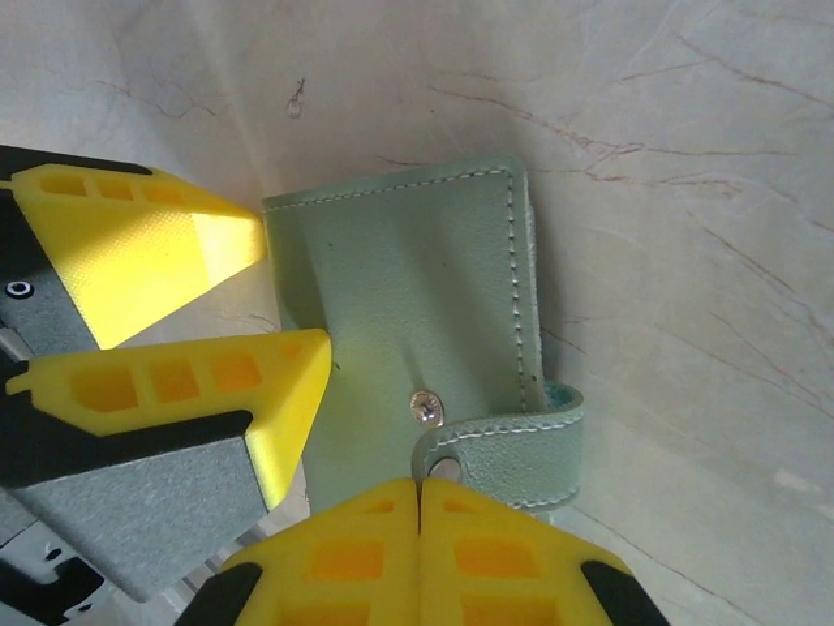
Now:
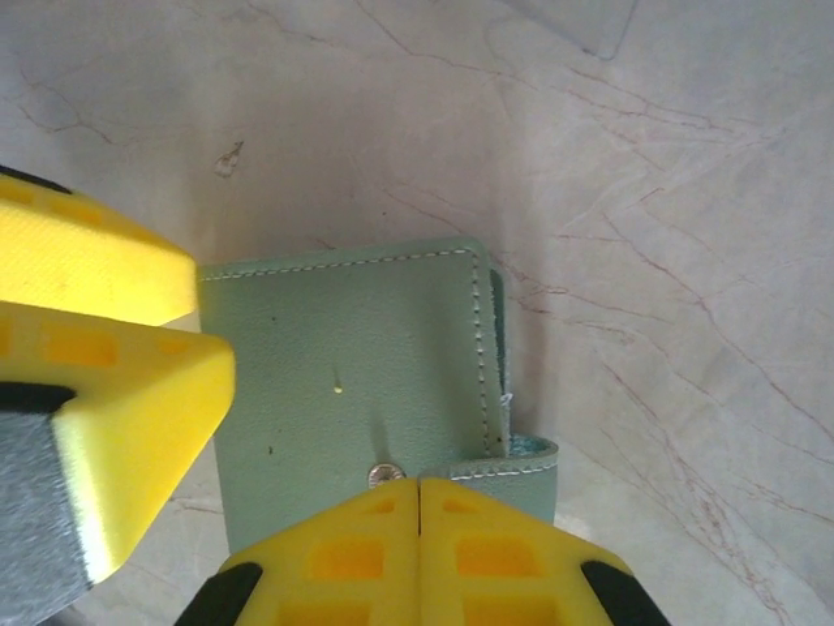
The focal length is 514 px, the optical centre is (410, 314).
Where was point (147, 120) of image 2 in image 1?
[234, 84]
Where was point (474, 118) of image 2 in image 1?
out of view
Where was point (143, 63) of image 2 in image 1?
[223, 33]
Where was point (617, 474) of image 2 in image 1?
[742, 369]
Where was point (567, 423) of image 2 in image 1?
[667, 311]
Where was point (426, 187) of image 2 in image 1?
[468, 68]
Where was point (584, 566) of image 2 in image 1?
on the gripper
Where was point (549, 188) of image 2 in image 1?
[601, 23]
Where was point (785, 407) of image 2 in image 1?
out of view
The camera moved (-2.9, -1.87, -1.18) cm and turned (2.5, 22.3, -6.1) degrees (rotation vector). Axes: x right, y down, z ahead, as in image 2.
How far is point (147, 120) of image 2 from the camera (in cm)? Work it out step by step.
Same point in image 1: (234, 84)
Lens distortion: small
With the camera's turn undone = (234, 84) rotated by (-2.5, -22.3, 6.1) degrees = (2, 26)
Shift in x = 2 − 147 = -145 px
Pixels from centre = 2 − 410 = -408 px
Depth = (focal length × move right − pixels from centre × move ahead) ÷ shift = (514 × (-2.9) − (-408) × (-1.18)) ÷ (-145) = (-1490.6 − 481.44) ÷ (-145) = -1972.04 ÷ (-145) = 13.6 cm
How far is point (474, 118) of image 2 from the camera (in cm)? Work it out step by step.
Same point in image 1: out of view, so can't triangulate
Depth ≈ 11.6 cm
